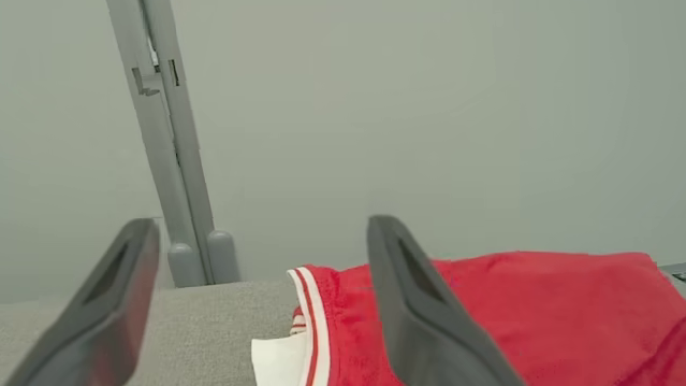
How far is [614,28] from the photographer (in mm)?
705

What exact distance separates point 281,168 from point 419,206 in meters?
0.20

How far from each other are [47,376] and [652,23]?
798mm

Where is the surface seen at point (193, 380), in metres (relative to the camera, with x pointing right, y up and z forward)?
(-0.096, -0.122, 0.334)

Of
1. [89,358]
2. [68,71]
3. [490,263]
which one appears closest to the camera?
[89,358]

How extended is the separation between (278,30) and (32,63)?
307 mm

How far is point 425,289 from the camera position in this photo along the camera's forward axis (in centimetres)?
9.3

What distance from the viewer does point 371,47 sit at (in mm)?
665

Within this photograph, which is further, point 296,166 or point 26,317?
point 296,166

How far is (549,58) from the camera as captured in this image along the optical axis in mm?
708

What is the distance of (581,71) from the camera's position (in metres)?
0.72

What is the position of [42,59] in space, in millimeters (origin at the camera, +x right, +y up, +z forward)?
(-367, 165, 597)

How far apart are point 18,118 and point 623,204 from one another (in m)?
0.84

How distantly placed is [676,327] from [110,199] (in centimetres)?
63.2

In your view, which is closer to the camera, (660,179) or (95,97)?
(95,97)

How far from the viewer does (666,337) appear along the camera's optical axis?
0.26m

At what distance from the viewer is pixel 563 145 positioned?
76.6cm

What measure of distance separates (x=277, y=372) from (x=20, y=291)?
0.62m

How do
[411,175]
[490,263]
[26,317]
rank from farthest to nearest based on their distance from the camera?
[411,175], [26,317], [490,263]

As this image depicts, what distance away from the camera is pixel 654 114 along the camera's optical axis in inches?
30.09

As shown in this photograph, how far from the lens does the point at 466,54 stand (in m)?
0.69

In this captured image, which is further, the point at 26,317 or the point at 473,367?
the point at 26,317

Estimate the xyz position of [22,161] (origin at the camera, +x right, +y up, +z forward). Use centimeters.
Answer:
(-42.7, 4.2, 64.7)
